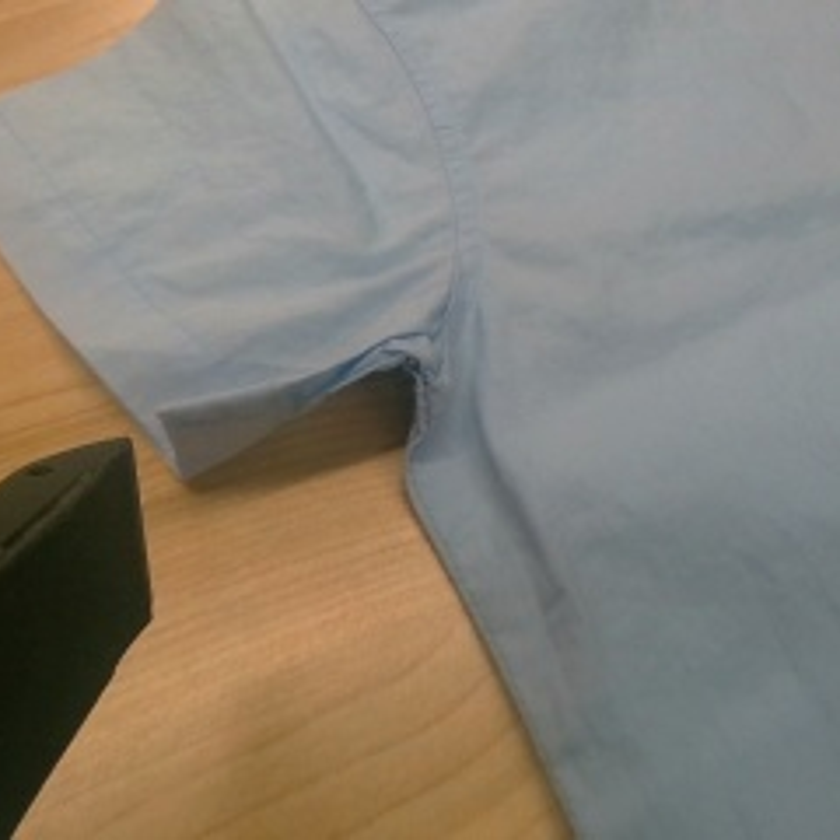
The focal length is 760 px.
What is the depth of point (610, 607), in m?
0.145
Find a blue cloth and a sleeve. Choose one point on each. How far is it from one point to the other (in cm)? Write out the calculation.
Blue cloth: at (733, 253), depth ≈ 19.2 cm
Sleeve: at (197, 183), depth ≈ 19.5 cm
Gap in the image plane ≈ 13.8 cm
Depth gap = 19.5 − 19.2 = 0.3 cm
Straight-line distance = √(gap in the image plane² + depth gap²) = √(13.8² + 0.3²) = 13.8 cm
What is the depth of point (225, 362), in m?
0.168
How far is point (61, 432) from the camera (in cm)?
15.7
